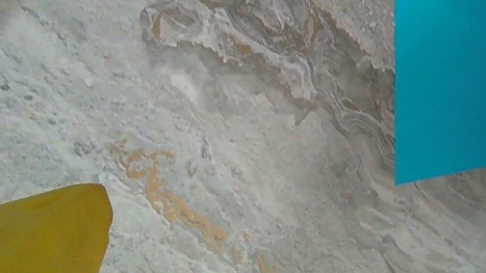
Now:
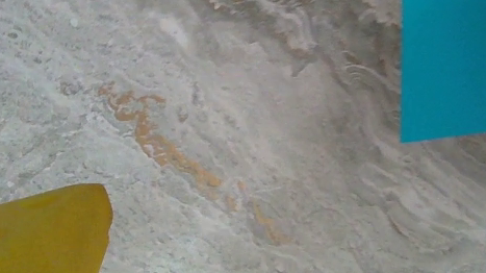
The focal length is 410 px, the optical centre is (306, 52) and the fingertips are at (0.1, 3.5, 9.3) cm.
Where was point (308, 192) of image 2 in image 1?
[310, 239]
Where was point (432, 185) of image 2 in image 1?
[424, 224]
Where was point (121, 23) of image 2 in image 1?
[134, 80]
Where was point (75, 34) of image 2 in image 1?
[89, 94]
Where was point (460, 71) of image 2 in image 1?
[448, 111]
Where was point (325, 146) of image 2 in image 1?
[326, 192]
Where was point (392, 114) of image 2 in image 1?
[388, 157]
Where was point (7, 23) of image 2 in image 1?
[23, 85]
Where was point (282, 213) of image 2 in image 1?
[285, 262]
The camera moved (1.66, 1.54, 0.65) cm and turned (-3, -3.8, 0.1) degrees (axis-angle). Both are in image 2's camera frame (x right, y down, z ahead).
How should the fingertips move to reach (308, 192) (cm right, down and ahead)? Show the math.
Same point in image 1: (310, 239)
Lens distortion: small
Corrected for the turn = (310, 239) rotated by (3, 3.8, -0.1) degrees = (337, 214)
Shift in x = 337 - 308 = 29 px
Pixels from centre = 337 - 306 = 31 px
Depth = (focal length * move right - pixels from centre * move ahead) / shift = (410 * 1.66 - 31 * 0.65) / 29 = (680.6 - 20.15) / 29 = 660.45 / 29 = 22.8 cm
Right of the camera = (x - centre x) * depth / focal length = (308 - 306) * 22.8 / 410 = 0.1 cm
Down from the camera = (y - centre y) * depth / focal length = (192 - 52) * 22.8 / 410 = 7.8 cm
Offset = (right, down, depth) - fingertips = (0.1, 7.8, 22.8) - (0.1, 3.5, 9.3) = (0.0, 4.3, 13.5) cm
Would the fingertips close on that exact spot? no
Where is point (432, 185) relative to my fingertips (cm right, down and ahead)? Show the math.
Same point in image 1: (424, 224)
Lens distortion: small
Corrected for the turn = (424, 224) rotated by (3, 3.8, -0.1) degrees = (452, 202)
Shift in x = 452 - 432 = 20 px
Pixels from centre = 452 - 306 = 146 px
Depth = (focal length * move right - pixels from centre * move ahead) / shift = (410 * 1.66 - 146 * 0.65) / 20 = (680.6 - 94.9) / 20 = 585.7 / 20 = 29.3 cm
Right of the camera = (x - centre x) * depth / focal length = (432 - 306) * 29.3 / 410 = 9.0 cm
Down from the camera = (y - centre y) * depth / focal length = (185 - 52) * 29.3 / 410 = 9.5 cm
Offset = (right, down, depth) - fingertips = (9.0, 9.5, 29.3) - (0.1, 3.5, 9.3) = (8.9, 6.0, 20.0) cm
Would the fingertips close on that exact spot? no
